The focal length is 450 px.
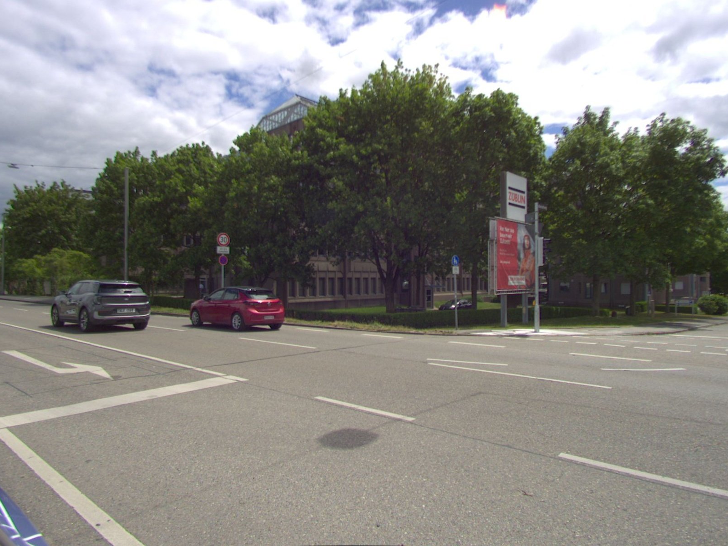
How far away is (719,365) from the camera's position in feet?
27.6

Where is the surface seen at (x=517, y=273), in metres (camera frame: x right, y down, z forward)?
(6.97, 0.01, 20.78)

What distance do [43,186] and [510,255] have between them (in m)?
65.7

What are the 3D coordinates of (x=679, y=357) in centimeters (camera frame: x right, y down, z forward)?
(678, 176, 990)

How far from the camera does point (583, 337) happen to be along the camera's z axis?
573 inches

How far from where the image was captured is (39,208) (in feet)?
182

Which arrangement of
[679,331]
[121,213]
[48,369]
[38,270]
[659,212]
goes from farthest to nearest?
[38,270] → [121,213] → [659,212] → [679,331] → [48,369]

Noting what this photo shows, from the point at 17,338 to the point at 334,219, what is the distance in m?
16.9

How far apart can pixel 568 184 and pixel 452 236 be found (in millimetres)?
6437

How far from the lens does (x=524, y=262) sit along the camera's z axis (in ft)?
70.0

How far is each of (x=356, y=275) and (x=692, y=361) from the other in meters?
37.3

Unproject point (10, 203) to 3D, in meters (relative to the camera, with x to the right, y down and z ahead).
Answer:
(-44.26, -8.45, 55.99)

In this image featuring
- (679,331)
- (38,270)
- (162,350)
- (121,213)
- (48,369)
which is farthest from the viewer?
(38,270)

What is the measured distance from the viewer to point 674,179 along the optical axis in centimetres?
2261

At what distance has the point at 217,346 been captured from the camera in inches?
420

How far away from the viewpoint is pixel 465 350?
10.5 m

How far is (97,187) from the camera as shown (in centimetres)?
3603

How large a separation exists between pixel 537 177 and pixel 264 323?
20.2m

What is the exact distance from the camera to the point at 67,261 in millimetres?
43334

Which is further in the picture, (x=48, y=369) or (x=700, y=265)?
(x=700, y=265)

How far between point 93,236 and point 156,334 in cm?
2942

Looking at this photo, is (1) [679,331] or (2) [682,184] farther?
(2) [682,184]

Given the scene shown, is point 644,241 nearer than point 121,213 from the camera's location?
Yes
